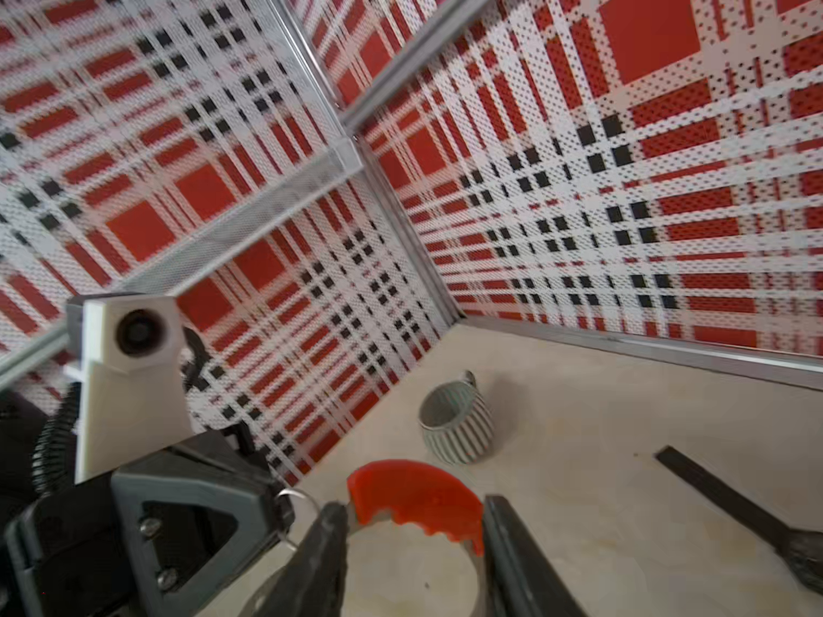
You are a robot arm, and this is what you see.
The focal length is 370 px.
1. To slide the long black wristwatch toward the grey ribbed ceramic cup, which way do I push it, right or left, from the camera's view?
left
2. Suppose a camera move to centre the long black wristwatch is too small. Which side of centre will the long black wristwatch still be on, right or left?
right
